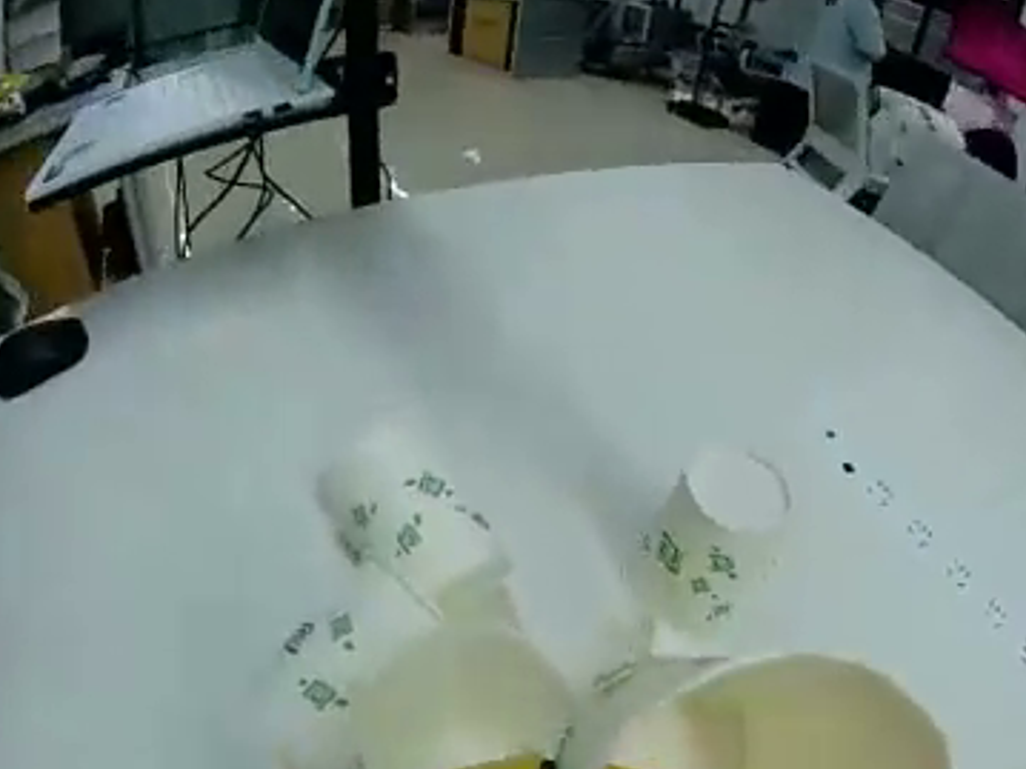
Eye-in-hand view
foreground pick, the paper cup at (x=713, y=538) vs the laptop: the paper cup
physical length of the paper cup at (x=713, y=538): 93mm
